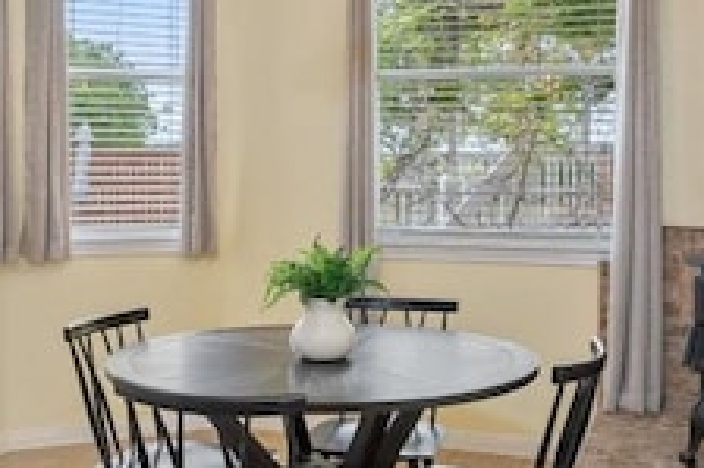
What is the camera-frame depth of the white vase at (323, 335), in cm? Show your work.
Opposite edges: (289, 338), (357, 338)
Real size parallel to the image plane ≈ 17.9 cm
Apparent size = 357 − 289 = 68 px
Focal length ≈ 1030 px
Depth = focal length × real size ÷ apparent size = 1030 × 17.9 ÷ 68 = 271.1 cm
